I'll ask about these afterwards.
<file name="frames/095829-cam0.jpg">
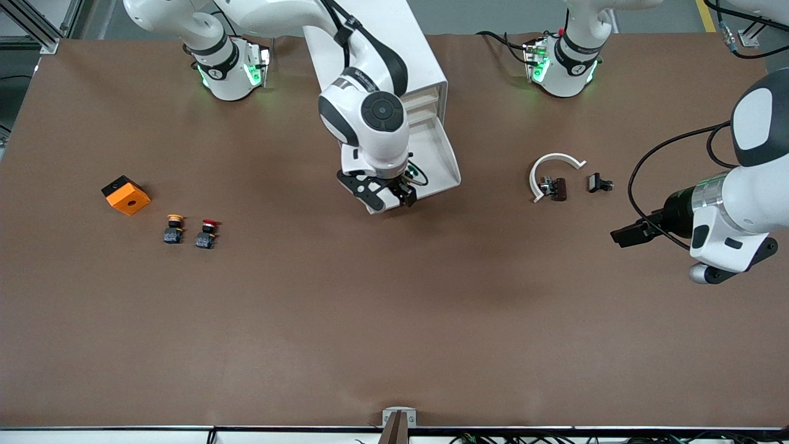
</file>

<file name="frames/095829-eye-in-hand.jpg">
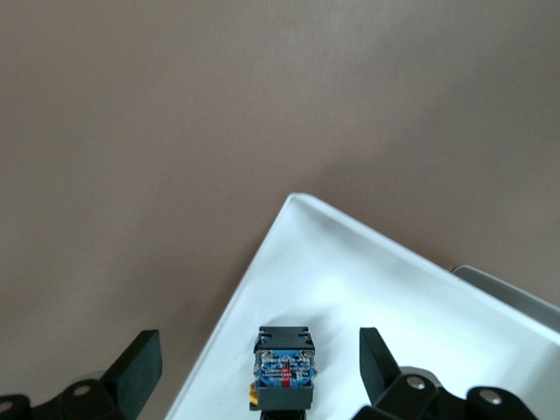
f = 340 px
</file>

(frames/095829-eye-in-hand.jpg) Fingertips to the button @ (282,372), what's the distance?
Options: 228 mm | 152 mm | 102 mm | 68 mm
68 mm
